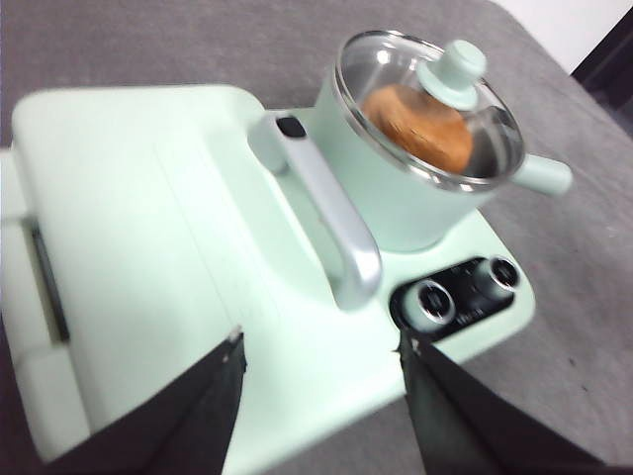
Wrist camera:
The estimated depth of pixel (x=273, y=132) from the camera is 0.28 meters.
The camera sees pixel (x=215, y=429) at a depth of 0.10 meters.
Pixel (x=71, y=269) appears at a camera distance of 0.22 meters.
